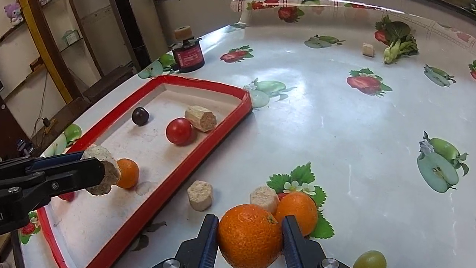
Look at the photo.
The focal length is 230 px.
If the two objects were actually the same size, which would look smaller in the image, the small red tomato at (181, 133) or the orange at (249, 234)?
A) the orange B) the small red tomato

B

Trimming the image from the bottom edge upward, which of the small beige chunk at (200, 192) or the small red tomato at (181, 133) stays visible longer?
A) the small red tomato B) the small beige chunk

A

